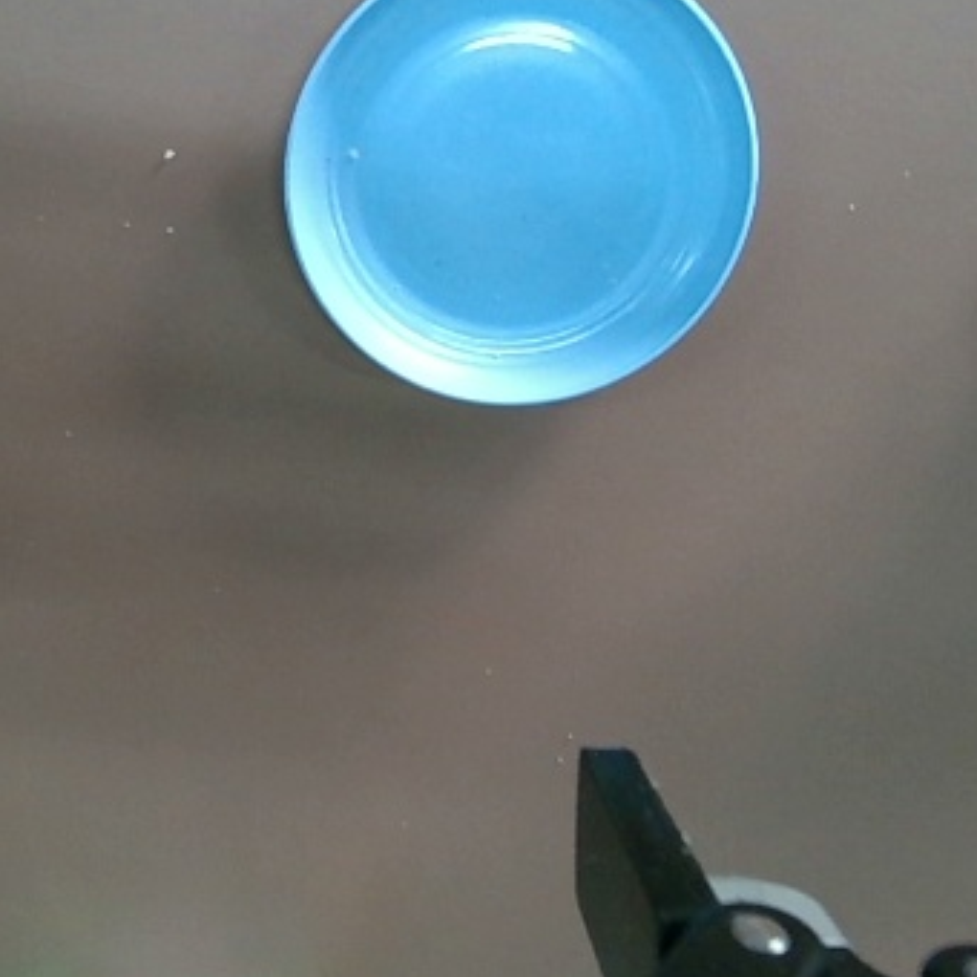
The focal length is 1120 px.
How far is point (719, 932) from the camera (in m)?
0.105
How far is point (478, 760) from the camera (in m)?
0.592
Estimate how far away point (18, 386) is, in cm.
52.2
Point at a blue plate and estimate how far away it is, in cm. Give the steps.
Location: (527, 142)
Endpoints: (285, 170), (757, 170)
Span in pixels = 757 - 285 = 472 px
Physical span ≈ 19.6 cm
Distance from the camera = focal length × physical span / span in pixels = 1120 × 19.6 / 472 = 46.5 cm
